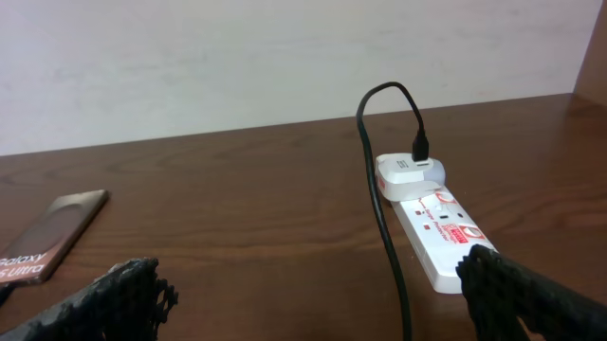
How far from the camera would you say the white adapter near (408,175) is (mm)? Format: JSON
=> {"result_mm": 330}
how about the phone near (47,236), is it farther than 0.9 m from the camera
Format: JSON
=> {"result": false}
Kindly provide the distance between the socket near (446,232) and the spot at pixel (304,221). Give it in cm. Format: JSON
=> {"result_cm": 15}
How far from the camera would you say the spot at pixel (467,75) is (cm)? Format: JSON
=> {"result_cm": 58}
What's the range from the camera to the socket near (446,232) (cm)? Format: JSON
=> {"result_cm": 29}
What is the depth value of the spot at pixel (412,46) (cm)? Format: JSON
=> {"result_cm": 55}
